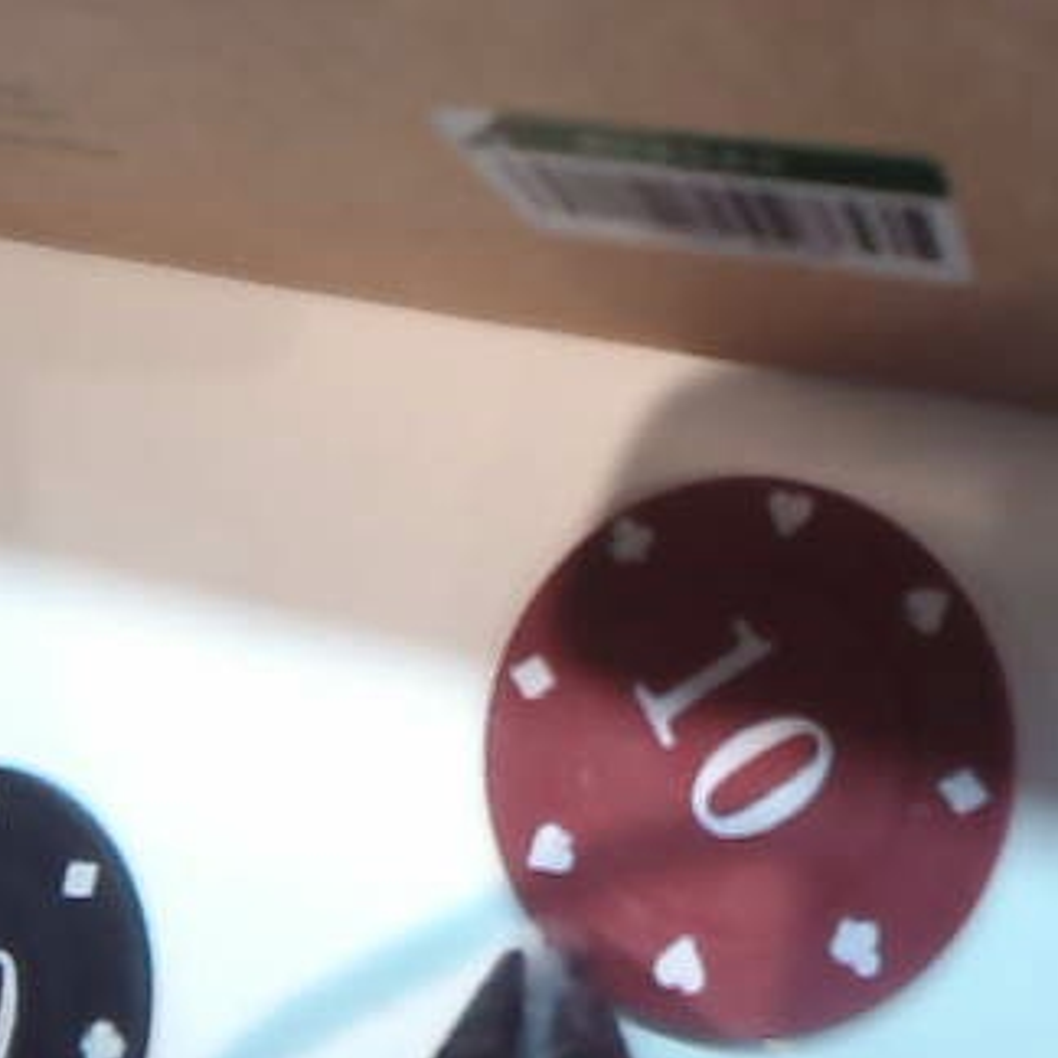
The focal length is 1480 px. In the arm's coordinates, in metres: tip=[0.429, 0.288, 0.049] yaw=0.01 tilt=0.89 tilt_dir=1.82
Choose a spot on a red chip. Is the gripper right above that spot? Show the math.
Red chip: at (752, 759)
Spot straight below the gripper: (592, 950)
Gap right in the image ≈ 0.011 m
Gap up in the image ≈ 0.013 m
Image right, in the arm's axes = (cos(yaw), sin(yaw)) = (cos(0.01), sin(0.01)) = (1.000, 0.010)
Image up, in the arm's axes = (-sin(yaw), cos(yaw)) = (-0.010, 1.000)
Move = gap right · image right + gap up · image up = 0.011 · (1.000, 0.010) + 0.013 · (-0.010, 1.000) = (0.011, 0.013) m
New position = tip + move = (0.429, 0.288) + (0.011, 0.013) = (0.440, 0.301) m
Distance to move = √(0.011² + 0.013²) = 0.017 m
Lined up (within 0.02 m)? 0.017 < 0.02, so yes
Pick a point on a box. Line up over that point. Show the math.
Box: at (275, 60)
Spot straight below the gripper: (592, 950)
Gap right in the image ≈ -0.003 m
Gap up in the image ≈ 0.045 m
Image right, in the arm's axes = (cos(yaw), sin(yaw)) = (cos(0.01), sin(0.01)) = (1.000, 0.010)
Image up, in the arm's axes = (-sin(yaw), cos(yaw)) = (-0.010, 1.000)
Move = gap right · image right + gap up · image up = -0.003 · (1.000, 0.010) + 0.045 · (-0.010, 1.000) = (-0.003, 0.045) m
New position = tip + move = (0.429, 0.288) + (-0.003, 0.045) = (0.426, 0.333) m
Distance to move = √((-0.003)² + 0.045²) = 0.045 m
Already lined up (within 0.02 m)? 0.045 ≥ 0.02, so no
